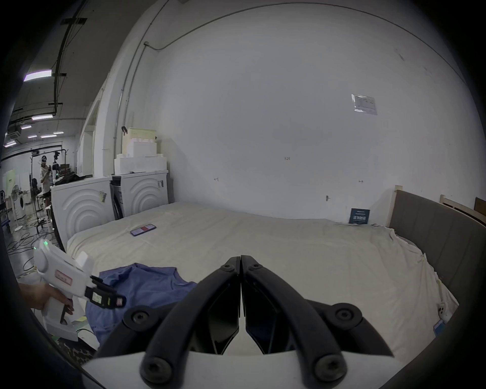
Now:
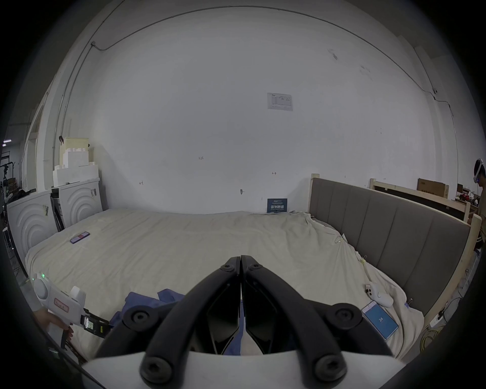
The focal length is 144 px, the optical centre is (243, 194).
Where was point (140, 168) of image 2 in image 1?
[216, 164]
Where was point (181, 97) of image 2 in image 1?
[261, 93]
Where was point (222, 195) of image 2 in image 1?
[306, 200]
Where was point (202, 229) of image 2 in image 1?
[291, 236]
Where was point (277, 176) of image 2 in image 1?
[363, 185]
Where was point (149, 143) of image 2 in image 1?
[227, 139]
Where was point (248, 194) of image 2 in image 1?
[333, 201]
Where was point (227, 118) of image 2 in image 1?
[314, 118]
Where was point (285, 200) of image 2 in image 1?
[368, 211]
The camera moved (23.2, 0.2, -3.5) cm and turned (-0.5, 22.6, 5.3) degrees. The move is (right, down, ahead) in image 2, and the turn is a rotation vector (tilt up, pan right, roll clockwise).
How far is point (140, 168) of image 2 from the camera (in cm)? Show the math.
Same point in image 1: (216, 164)
Lens distortion: too large to triangulate
Depth by eye ≈ 115.3 cm
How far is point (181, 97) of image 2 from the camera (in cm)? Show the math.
Same point in image 1: (261, 93)
Lens distortion: too large to triangulate
Depth by eye ≈ 103.1 cm
